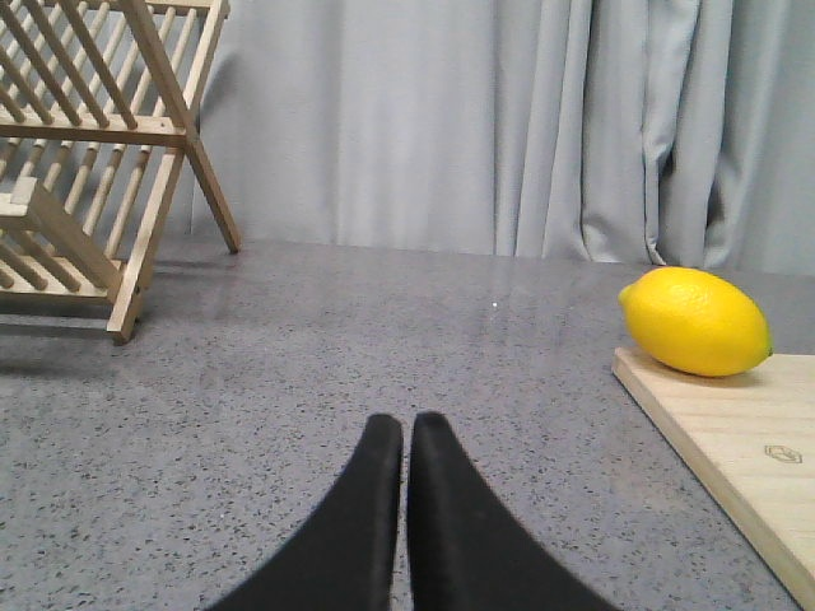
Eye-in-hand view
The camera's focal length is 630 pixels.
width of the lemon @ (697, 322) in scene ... 63 millimeters
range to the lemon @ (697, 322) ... 376 millimeters
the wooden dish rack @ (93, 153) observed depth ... 543 millimeters
